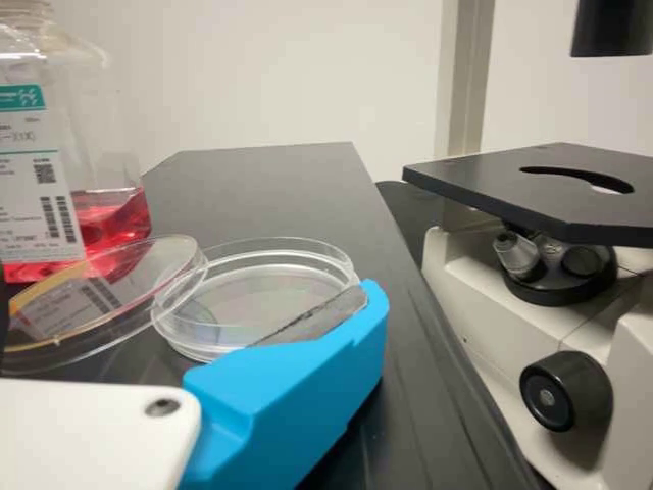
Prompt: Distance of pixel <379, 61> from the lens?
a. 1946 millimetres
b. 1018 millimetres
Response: b

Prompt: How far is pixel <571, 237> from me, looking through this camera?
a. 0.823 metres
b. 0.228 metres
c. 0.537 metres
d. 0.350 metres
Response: b

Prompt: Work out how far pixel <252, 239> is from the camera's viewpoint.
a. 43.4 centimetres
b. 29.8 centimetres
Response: b

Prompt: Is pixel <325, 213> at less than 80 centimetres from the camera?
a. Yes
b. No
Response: a

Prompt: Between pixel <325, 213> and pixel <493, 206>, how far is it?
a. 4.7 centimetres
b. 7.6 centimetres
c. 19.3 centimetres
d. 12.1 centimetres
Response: d

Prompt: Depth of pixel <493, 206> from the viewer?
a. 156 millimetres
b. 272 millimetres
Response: b

